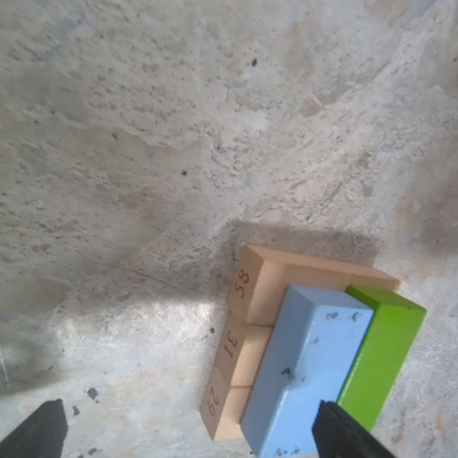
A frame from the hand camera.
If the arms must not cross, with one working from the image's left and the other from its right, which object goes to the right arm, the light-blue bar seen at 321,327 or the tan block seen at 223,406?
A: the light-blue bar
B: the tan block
A
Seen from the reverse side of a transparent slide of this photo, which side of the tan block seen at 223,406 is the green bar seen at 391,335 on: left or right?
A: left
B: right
A
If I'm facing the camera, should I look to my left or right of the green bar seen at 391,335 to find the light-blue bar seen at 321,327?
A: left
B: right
B
